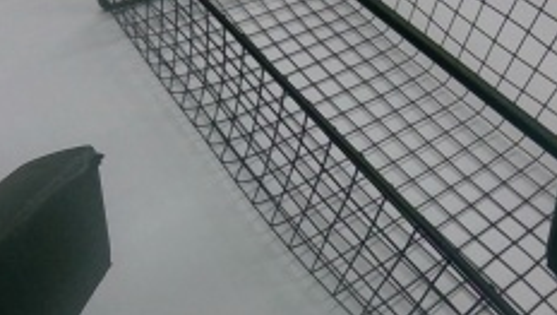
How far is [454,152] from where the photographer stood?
0.263 m

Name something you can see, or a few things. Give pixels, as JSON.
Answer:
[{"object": "basket wall", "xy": [409, 51]}]

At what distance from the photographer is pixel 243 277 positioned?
211mm

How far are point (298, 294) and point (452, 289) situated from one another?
64 mm

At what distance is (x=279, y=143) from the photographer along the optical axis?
0.255m

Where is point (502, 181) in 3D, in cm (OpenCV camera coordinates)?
(11.2, 1.2, 25.6)

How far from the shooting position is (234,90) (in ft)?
0.922

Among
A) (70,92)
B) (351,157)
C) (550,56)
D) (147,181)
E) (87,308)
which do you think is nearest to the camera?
(351,157)

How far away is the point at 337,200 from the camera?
239 millimetres

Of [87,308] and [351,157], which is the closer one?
[351,157]

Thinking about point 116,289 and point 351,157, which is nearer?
point 351,157

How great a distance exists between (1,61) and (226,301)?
0.592 feet

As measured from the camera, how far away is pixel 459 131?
0.276m

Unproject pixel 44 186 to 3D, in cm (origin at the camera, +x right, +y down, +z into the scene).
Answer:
(-3.5, 0.4, 7.9)

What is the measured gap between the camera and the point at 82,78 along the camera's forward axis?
0.276m

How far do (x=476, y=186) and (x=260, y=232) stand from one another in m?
0.110

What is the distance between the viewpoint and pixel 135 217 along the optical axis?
8.85 inches

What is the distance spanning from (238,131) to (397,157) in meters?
0.080
